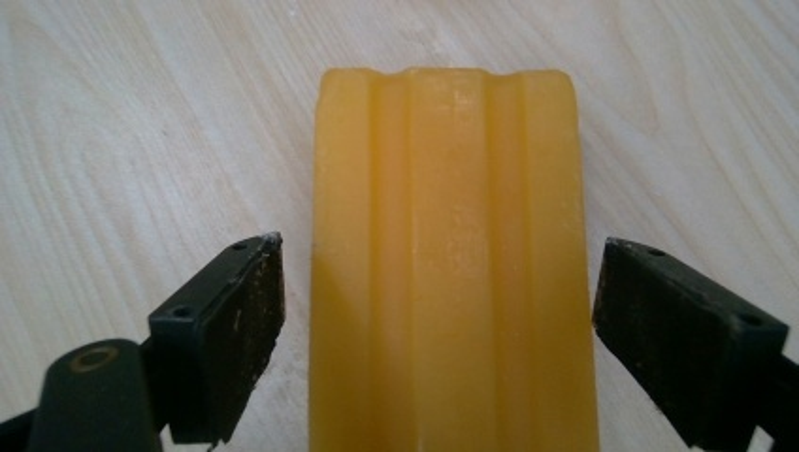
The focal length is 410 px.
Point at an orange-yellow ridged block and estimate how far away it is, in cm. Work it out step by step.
Position in the image: (453, 274)
Opposite edges: (311, 259), (585, 259)
Size in the image = 585 - 311 = 274 px
Actual size ~ 7.0 cm
Depth = focal length * actual size / size in the image = 410 * 7.0 / 274 = 10.5 cm
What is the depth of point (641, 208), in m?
0.139
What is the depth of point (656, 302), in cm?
7.4
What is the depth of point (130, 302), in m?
0.130
